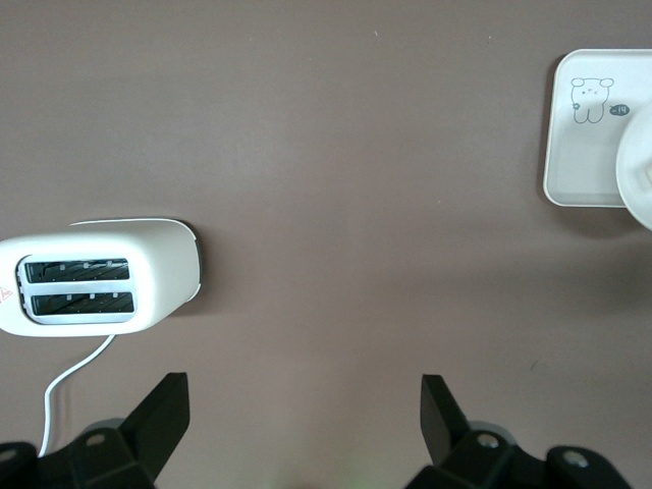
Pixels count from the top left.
[request] Which would the camera see as farther away: the spot at pixel 257,408 or the spot at pixel 31,237? Answer in a sentence.
[reply] It would be the spot at pixel 257,408.
[request] Any idea how far the spot at pixel 209,445 is from the spot at pixel 254,71? Tell me briefly.
[reply] 61.9 centimeters or so.
[request] In this photo, does the spot at pixel 254,71 lie less than 100 centimeters from the point the shot was taken from? Return a boolean.
[reply] true
